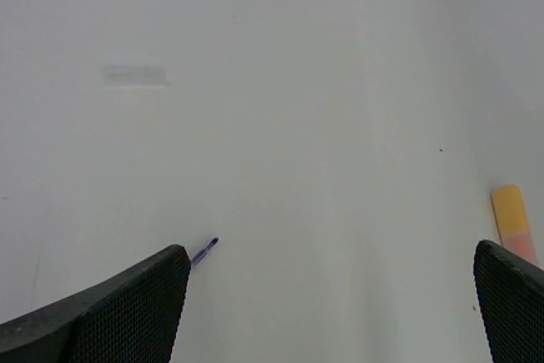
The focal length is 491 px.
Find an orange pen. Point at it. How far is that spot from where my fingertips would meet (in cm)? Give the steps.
Where the fingertips would meet: at (327, 254), depth ~ 14.9 cm
Orange pen: at (513, 221), depth ~ 39.7 cm
Forward = object depth - fingertip depth = 39.7 - 14.9 = 24.8 cm
Right of the fingertips ~ 14.9 cm
Down from the fingertips ~ 0.4 cm
Total distance = sqrt(forward**2 + right**2 + down**2) = sqrt(24.8**2 + 14.9**2 + 0.4**2) = 28.9 cm
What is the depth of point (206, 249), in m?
0.32
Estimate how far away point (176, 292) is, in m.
0.14
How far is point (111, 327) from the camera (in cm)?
10.0
